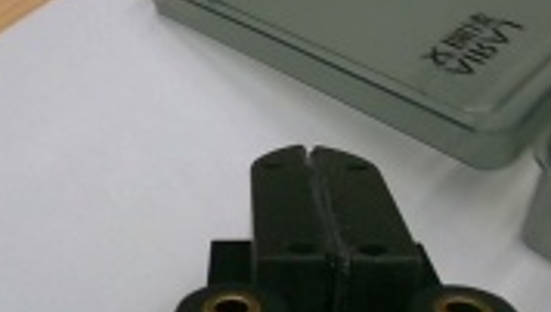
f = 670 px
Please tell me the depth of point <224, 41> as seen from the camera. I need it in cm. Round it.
22 cm
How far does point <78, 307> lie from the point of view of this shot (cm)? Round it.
16 cm
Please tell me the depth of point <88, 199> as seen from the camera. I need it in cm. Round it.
18 cm
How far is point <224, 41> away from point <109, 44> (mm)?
38 mm
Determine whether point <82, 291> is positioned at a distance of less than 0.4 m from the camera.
yes
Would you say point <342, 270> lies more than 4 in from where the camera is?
no
